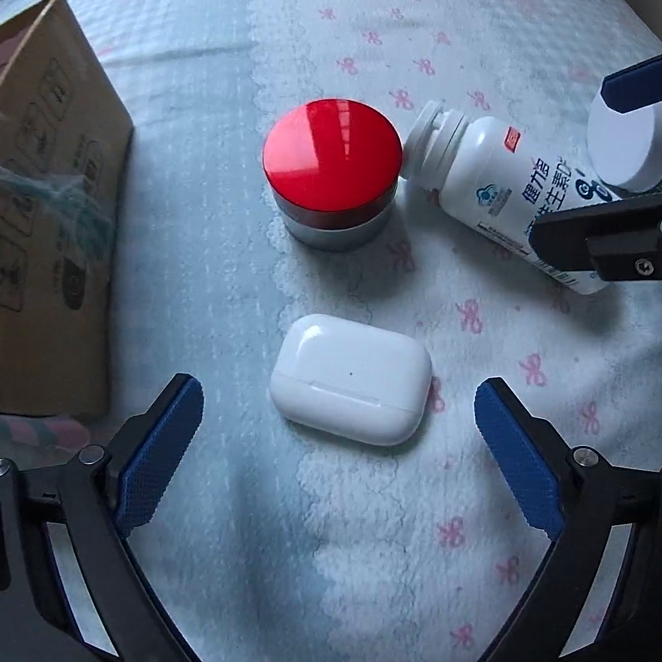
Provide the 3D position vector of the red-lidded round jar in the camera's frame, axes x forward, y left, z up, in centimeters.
(12.5, 0.3, 3.7)

